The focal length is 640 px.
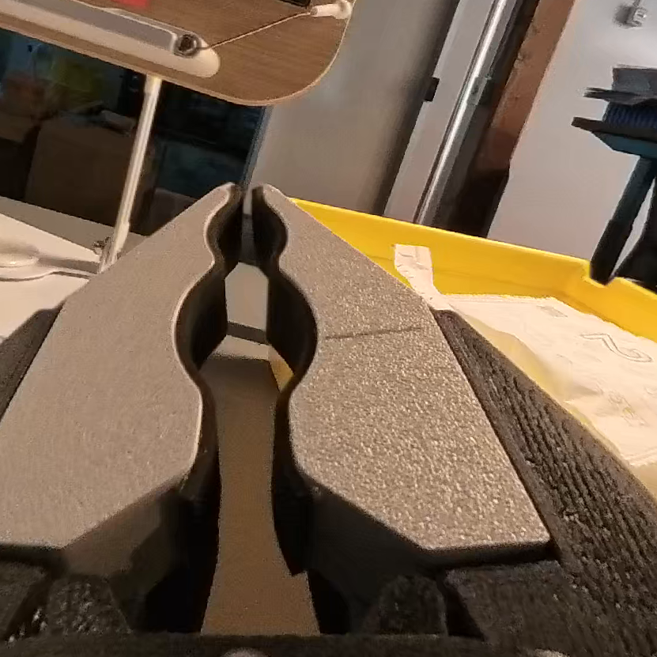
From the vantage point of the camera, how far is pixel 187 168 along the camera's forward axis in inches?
163.87

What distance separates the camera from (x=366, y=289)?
0.102 m

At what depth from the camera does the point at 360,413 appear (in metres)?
0.083

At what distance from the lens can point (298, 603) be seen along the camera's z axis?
23.0 cm

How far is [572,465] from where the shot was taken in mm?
79

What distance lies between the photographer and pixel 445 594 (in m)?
0.066
